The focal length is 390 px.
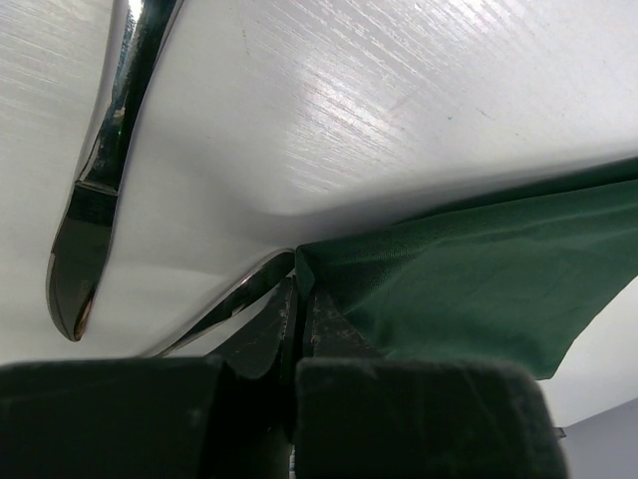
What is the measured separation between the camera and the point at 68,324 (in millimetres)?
161

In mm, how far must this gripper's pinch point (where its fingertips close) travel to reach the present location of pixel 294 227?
24

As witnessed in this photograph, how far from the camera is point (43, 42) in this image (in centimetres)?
8.5

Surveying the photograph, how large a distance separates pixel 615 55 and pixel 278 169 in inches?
4.31

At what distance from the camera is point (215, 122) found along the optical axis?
108 mm

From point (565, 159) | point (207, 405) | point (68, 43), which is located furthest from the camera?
point (565, 159)

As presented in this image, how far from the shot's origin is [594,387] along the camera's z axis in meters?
0.47

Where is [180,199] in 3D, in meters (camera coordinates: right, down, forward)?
(-0.046, -0.015, 0.126)

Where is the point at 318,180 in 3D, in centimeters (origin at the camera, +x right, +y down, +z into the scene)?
(-0.1, -2.2, 13.2)

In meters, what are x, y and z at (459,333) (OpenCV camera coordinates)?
(0.084, 0.054, 0.239)

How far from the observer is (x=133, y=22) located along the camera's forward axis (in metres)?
0.09

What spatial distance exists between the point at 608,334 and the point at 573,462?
49.8 cm

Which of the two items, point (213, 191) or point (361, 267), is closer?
point (213, 191)

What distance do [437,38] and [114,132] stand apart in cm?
9.0

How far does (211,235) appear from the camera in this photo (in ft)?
0.46

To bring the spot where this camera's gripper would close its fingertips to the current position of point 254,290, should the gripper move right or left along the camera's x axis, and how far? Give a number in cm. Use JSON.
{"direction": "left", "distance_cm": 2.3}

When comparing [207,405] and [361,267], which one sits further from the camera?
[361,267]

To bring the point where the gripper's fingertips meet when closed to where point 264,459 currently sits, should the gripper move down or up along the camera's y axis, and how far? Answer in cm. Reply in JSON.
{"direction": "down", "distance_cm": 1.9}

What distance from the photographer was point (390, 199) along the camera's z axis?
0.15 metres

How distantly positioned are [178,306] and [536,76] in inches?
6.24

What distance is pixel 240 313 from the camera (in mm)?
180

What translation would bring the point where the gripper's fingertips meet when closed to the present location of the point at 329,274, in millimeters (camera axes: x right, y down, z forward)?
(9, -5, 3)

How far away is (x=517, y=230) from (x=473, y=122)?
0.06 meters

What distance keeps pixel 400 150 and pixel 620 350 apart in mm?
377

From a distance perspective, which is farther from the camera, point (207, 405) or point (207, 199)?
point (207, 199)

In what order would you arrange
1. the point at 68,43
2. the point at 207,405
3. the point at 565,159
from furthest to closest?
the point at 565,159, the point at 68,43, the point at 207,405

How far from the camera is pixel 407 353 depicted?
23.6 centimetres
